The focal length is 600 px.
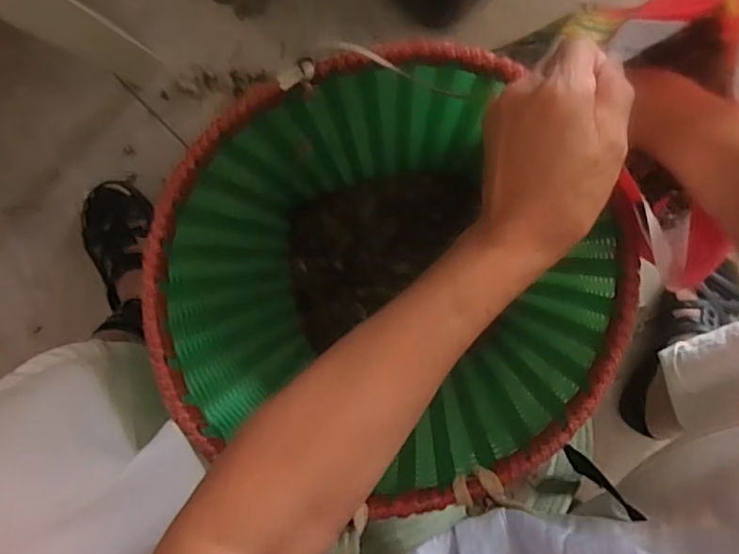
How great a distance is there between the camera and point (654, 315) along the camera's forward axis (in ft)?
2.29

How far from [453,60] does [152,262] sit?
0.25 meters

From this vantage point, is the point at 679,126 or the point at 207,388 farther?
the point at 207,388

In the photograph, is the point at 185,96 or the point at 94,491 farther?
the point at 185,96

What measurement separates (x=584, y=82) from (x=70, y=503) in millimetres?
335

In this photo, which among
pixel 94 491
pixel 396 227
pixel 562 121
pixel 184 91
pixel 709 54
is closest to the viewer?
pixel 562 121

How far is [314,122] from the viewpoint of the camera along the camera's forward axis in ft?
1.67

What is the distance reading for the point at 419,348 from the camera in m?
0.29

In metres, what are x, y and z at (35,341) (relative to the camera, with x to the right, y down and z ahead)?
(-0.393, 0.077, 0.738)

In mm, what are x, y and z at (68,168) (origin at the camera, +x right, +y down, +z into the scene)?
(-367, -133, 770)

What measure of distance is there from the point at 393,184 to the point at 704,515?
1.323 feet

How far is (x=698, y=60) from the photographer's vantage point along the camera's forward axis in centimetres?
45.7

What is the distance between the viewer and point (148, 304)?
420 millimetres

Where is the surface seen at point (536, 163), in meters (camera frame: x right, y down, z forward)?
(0.080, -0.053, 0.281)

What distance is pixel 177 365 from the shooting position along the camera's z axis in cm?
44.2

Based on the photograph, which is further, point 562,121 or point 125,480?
point 125,480

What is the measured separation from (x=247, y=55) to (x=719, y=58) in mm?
507

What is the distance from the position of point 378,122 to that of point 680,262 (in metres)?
0.29

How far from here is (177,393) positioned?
1.405 feet

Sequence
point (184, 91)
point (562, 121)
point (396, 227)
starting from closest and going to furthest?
point (562, 121)
point (396, 227)
point (184, 91)

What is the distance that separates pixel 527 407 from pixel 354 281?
0.27 metres

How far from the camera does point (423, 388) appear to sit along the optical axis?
0.29 m

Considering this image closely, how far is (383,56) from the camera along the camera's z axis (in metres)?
0.41
